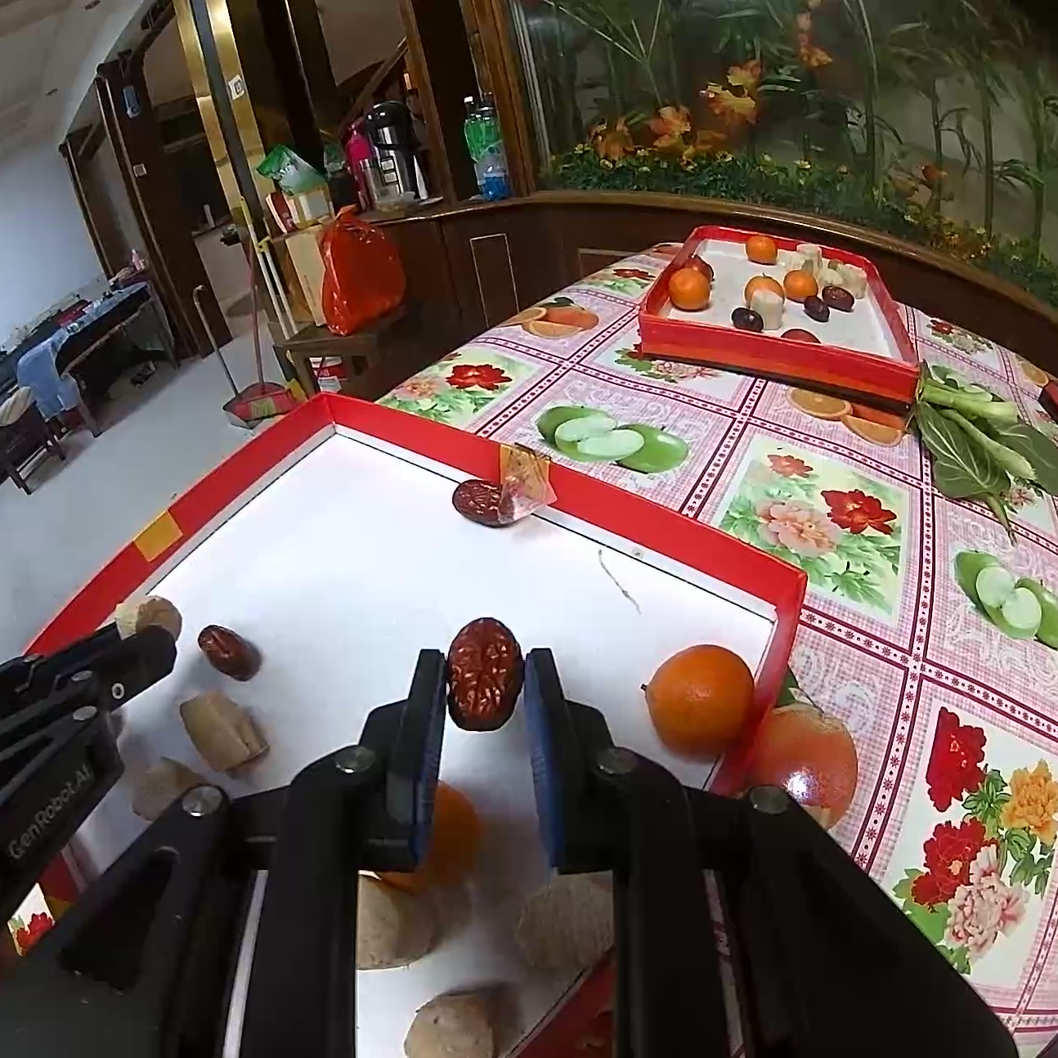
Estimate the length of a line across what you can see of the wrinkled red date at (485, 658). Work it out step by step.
Physical span: about 2.8 cm
Edges: (485, 617), (485, 732)
Span in pixels = 732 - 617 = 115 px
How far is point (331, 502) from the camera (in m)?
0.246
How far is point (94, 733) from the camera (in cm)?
8.6
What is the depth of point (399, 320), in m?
1.285
